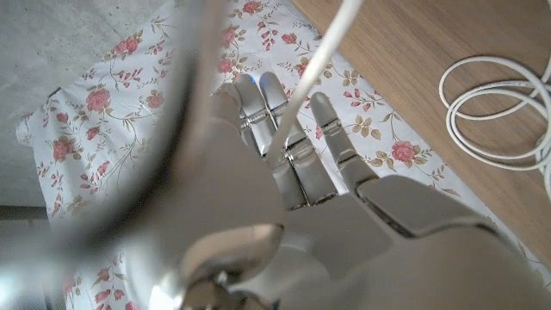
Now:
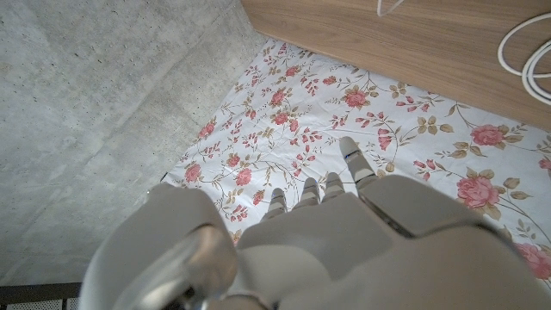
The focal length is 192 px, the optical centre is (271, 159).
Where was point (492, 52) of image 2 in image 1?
[437, 76]
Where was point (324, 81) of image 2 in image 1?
[283, 36]
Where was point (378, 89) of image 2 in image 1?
[333, 69]
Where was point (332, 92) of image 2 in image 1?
[288, 55]
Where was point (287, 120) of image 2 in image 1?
[230, 70]
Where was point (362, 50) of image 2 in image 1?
[330, 16]
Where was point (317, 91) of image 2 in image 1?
[272, 47]
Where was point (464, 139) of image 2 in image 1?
[385, 150]
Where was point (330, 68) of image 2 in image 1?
[293, 23]
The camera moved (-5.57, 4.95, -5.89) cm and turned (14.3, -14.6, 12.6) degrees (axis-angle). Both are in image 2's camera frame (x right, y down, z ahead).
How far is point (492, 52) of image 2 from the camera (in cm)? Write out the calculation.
In image 1: (437, 76)
Lens distortion: small, but non-square pixels can throw off triangulation
Depth ≈ 33.5 cm
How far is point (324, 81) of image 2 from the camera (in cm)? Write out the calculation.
In image 1: (283, 36)
Lens distortion: small, but non-square pixels can throw off triangulation
Depth ≈ 66.3 cm
